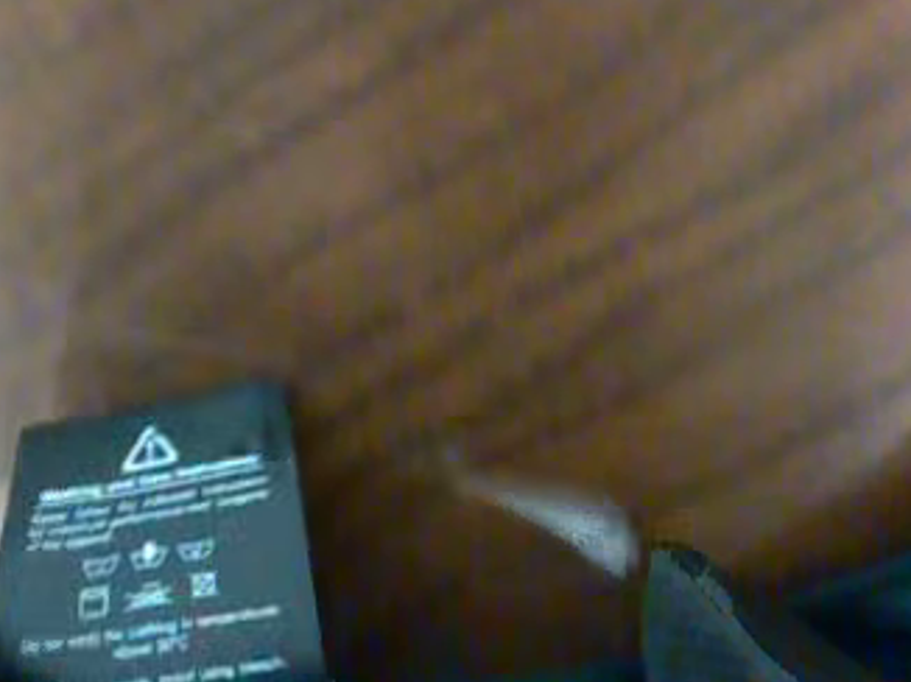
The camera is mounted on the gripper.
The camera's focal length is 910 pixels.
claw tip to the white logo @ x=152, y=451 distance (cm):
2.6
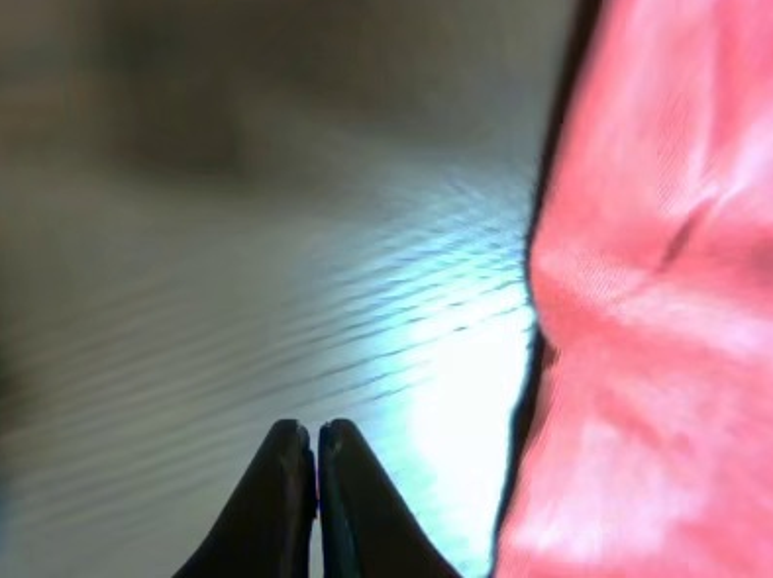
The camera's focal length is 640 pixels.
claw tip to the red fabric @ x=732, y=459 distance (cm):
11.2
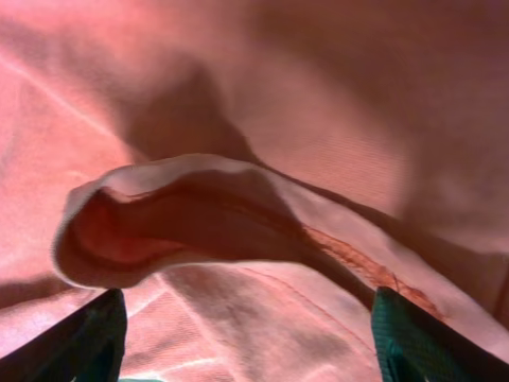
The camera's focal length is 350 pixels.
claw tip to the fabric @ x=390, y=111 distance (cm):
7.1
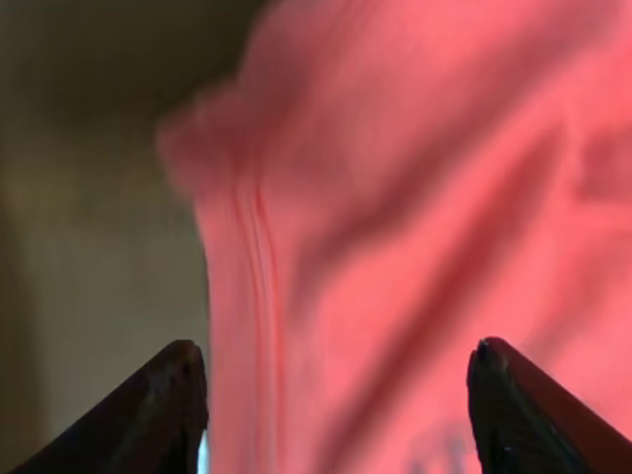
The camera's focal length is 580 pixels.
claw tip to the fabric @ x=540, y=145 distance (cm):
12.3
